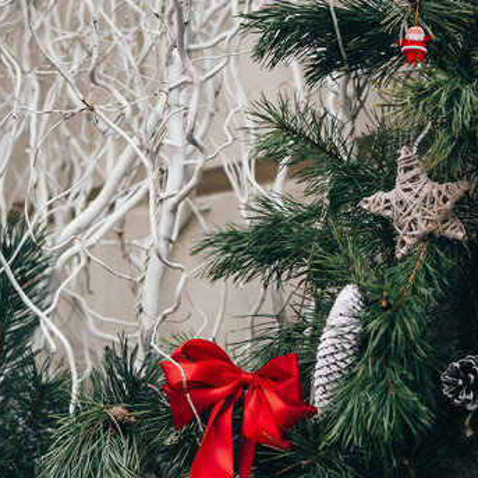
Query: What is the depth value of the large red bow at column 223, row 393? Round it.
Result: Approximately 1.3 meters
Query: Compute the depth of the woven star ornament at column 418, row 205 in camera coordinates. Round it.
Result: Approximately 1.3 meters
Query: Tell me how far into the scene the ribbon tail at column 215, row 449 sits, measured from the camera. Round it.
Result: Approximately 1.3 meters
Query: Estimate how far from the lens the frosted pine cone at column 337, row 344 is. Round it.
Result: Approximately 1.3 meters
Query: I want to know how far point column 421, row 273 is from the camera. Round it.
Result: Approximately 1.2 meters
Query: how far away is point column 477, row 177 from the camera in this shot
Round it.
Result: Approximately 1.3 meters
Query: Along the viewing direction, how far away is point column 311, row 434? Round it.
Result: Approximately 1.3 meters
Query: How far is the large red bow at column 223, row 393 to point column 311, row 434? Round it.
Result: Approximately 0.1 meters
